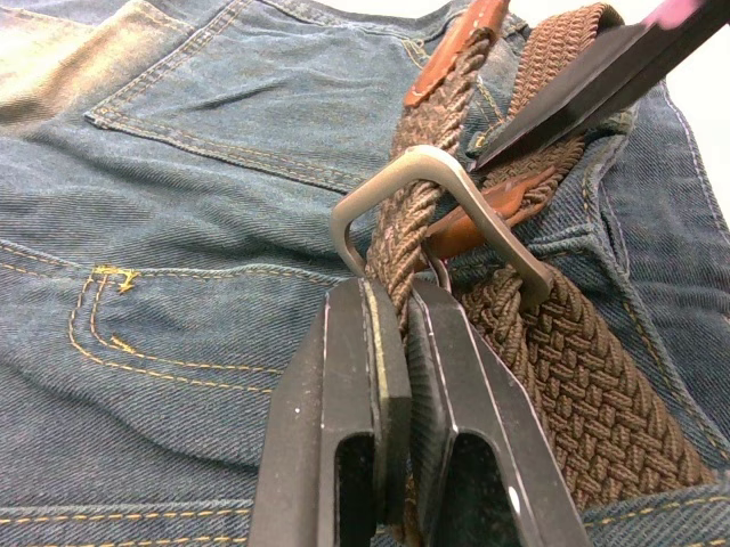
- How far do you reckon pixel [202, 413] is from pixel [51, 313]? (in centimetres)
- approximately 6.5 centimetres
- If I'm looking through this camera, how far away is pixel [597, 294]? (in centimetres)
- approximately 12.2 centimetres
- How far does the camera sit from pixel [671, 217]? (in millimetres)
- approximately 166 millimetres
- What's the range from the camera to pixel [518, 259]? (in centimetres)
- approximately 9.8 centimetres
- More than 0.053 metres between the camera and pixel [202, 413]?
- yes
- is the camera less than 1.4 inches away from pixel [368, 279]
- no
